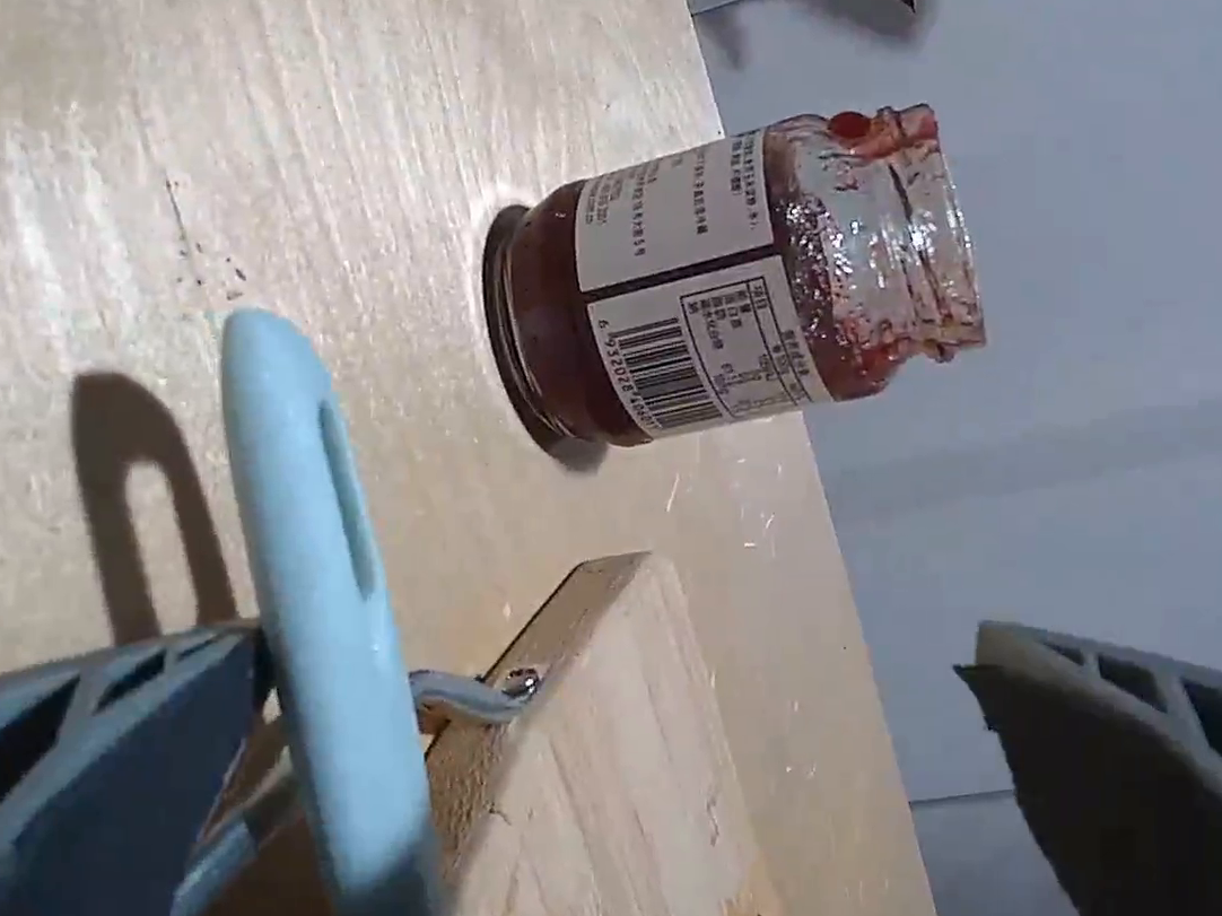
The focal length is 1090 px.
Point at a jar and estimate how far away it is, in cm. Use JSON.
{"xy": [736, 279], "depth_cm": 20.1}
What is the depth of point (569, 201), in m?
0.222
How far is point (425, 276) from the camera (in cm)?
20.0
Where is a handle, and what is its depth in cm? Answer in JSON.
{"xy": [315, 559], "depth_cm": 9.8}
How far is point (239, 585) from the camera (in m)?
0.139
